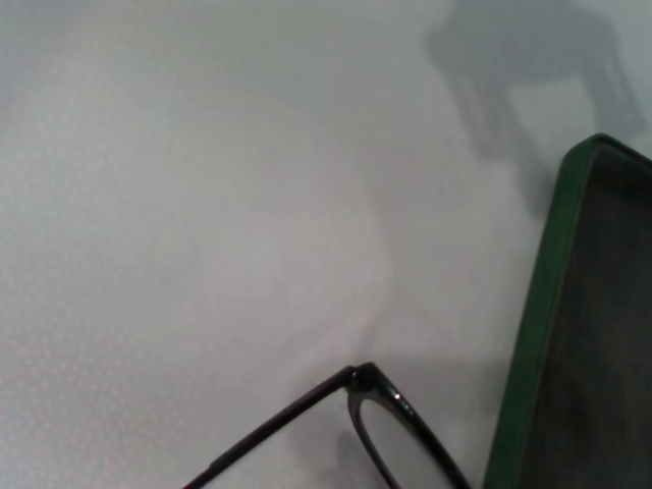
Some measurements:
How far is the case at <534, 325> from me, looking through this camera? About 0.220 meters
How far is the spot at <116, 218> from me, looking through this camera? About 0.179 meters
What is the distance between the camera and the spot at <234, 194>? About 0.194 meters
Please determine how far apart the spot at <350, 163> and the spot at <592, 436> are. About 0.125 meters
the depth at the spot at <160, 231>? About 0.183 meters
